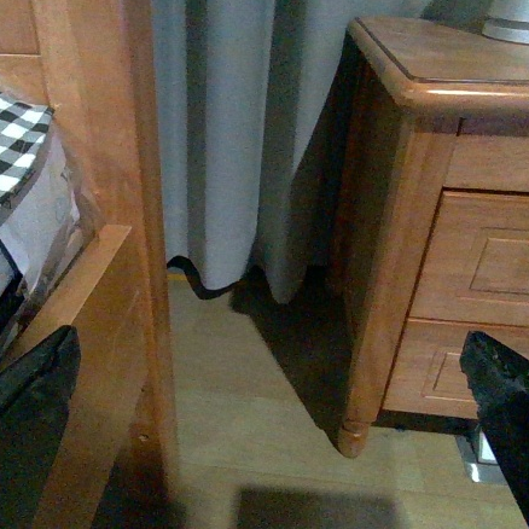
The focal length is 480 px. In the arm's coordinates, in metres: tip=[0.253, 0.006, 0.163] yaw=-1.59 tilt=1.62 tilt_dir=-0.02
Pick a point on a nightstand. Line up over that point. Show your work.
Nightstand: at (468, 94)
Going straight down, the gripper lands: below the image
Offset right in the image ≈ 0.175 m
Offset up in the image ≈ 0.293 m
Image right, in the arm's axes = (cos(yaw), sin(yaw)) = (cos(-1.59), sin(-1.59)) = (-0.019, -1.000)
Image up, in the arm's axes = (-sin(yaw), cos(yaw)) = (1.000, -0.019)
Move = offset right * image right + offset up * image up = 0.175 * (-0.019, -1.000) + 0.293 * (1.000, -0.019) = (0.290, -0.181) m
Goal = tip + move = (0.253, 0.006) + (0.290, -0.181) = (0.543, -0.175) m
Length of the move = sqrt(0.290^2 + (-0.181)^2) = 0.342 m
Lined up to begin with (within 0.02 m)? 0.342 >= 0.02, so no
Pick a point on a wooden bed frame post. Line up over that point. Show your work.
Wooden bed frame post: at (117, 191)
Going straight down, the gripper lands: below the image
Offset right in the image ≈ -0.086 m
Offset up in the image ≈ 0.251 m
Image right, in the arm's axes = (cos(yaw), sin(yaw)) = (cos(-1.59), sin(-1.59)) = (-0.019, -1.000)
Image up, in the arm's axes = (-sin(yaw), cos(yaw)) = (1.000, -0.019)
Move = offset right * image right + offset up * image up = -0.086 * (-0.019, -1.000) + 0.251 * (1.000, -0.019) = (0.253, 0.081) m
Goal = tip + move = (0.253, 0.006) + (0.253, 0.081) = (0.506, 0.087) m
Length of the move = sqrt(0.253^2 + 0.081^2) = 0.266 m
Lined up to begin with (within 0.02 m)? 0.266 >= 0.02, so no
